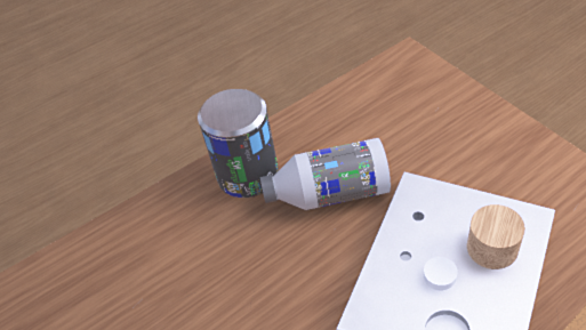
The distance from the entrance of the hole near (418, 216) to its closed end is 1.3 cm.
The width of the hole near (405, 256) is 1.2 cm.
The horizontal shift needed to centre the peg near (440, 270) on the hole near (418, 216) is 7.8 cm.
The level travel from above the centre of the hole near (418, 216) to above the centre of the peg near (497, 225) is 8.6 cm.
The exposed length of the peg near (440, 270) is 1.0 cm.
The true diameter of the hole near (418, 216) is 1.3 cm.
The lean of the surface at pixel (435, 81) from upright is 90 degrees.
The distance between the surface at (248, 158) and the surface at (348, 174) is 11.1 cm.
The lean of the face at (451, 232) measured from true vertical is 90 degrees.
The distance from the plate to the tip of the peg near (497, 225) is 3.9 cm.
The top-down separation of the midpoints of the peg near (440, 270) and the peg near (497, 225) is 6.6 cm.
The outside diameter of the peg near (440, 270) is 3.3 cm.
